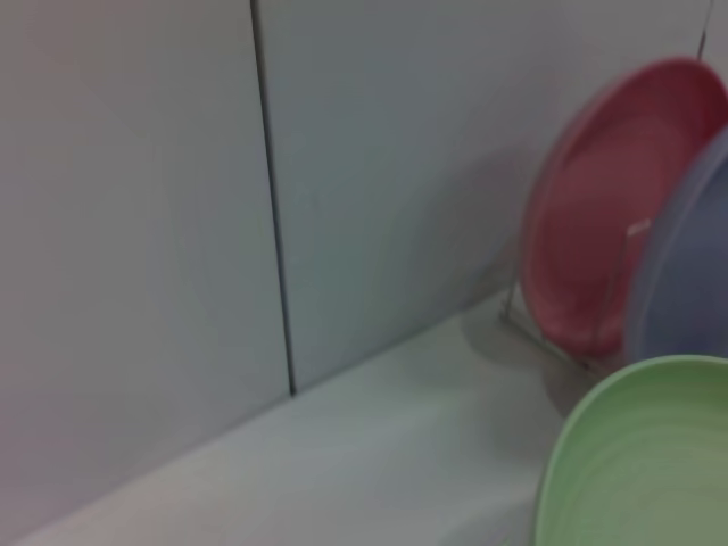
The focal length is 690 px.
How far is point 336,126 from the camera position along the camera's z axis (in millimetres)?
395

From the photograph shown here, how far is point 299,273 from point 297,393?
0.091 m

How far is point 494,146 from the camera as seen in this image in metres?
0.493

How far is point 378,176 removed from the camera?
17.12 inches

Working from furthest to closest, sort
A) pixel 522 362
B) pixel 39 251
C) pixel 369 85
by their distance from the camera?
pixel 522 362 > pixel 369 85 > pixel 39 251

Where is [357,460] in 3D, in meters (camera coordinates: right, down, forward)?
(0.001, 0.111, 0.419)

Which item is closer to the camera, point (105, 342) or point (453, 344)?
point (105, 342)

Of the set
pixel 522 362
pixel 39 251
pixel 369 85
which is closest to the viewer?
pixel 39 251

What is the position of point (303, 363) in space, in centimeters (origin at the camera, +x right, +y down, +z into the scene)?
(-3.6, 5.9, 46.7)

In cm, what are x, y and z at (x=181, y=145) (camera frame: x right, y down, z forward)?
(-8.6, -6.5, 34.3)

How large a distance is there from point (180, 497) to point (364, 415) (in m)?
0.122

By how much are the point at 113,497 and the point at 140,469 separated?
21 mm

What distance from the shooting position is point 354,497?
0.399 metres

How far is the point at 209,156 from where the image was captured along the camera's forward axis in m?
0.355

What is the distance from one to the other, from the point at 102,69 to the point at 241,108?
72 millimetres

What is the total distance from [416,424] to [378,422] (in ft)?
0.081

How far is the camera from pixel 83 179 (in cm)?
32.0

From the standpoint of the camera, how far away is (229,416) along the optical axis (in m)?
0.446

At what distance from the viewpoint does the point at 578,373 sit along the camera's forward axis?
46.8 cm

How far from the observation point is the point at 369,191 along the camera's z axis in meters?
0.436

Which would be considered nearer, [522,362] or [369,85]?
[369,85]

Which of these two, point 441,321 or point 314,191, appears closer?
point 314,191

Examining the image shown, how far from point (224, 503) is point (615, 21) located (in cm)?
42.9
